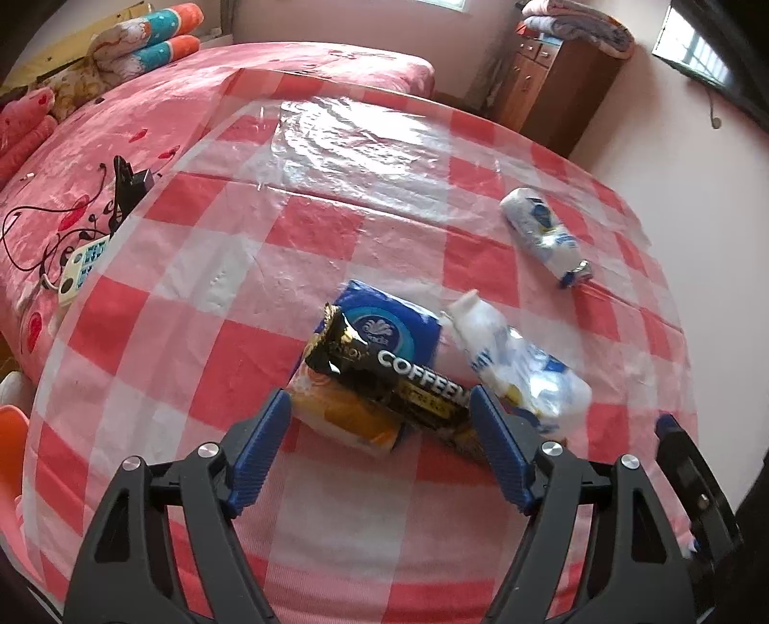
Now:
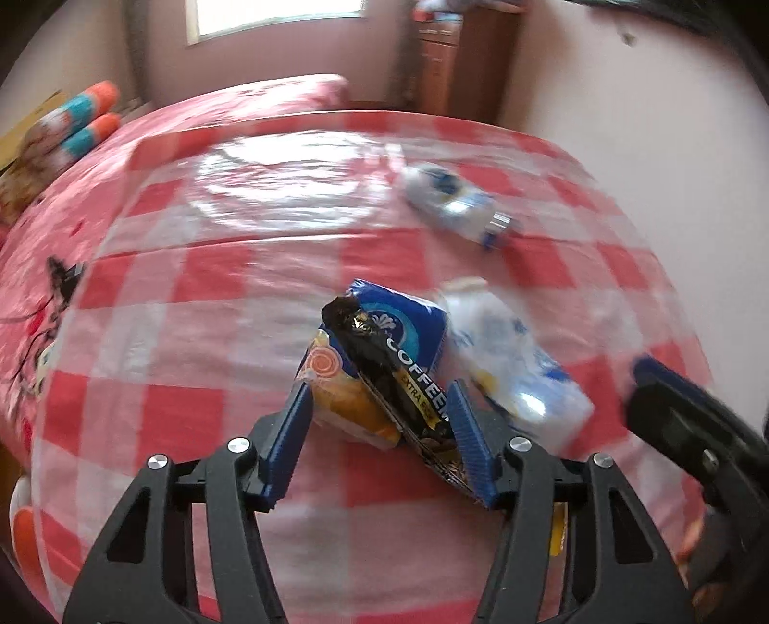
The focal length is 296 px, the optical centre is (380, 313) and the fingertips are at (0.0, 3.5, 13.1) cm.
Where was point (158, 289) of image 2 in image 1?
[252, 224]
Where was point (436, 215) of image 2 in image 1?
[528, 240]
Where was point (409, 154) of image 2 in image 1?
[505, 171]
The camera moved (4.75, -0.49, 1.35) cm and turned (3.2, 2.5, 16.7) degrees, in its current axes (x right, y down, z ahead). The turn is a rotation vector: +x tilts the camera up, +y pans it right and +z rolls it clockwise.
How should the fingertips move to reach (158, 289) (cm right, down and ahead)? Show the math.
Match in image 1: (252, 224)
Lens distortion: too large to triangulate
Depth by eye ≈ 16.0 cm
Right of the camera ≈ -15.2 cm
Down from the camera ≈ -1.6 cm
From the fingertips = (right, down, depth) - fingertips = (-15.2, -1.6, 16.0) - (0.0, 3.5, 13.1) = (-15.2, -5.1, 2.9) cm
Would closing now pinch that exact spot? no
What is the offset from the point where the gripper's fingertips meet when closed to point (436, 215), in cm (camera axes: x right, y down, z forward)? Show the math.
Match in image 1: (528, 240)
Lens distortion: too large to triangulate
Depth by eye ≈ 19.9 cm
Right of the camera ≈ 4.0 cm
Down from the camera ≈ -7.0 cm
From the fingertips = (right, down, depth) - fingertips = (4.0, -7.0, 19.9) - (0.0, 3.5, 13.1) = (4.0, -10.5, 6.8) cm
Would closing now pinch that exact spot? no
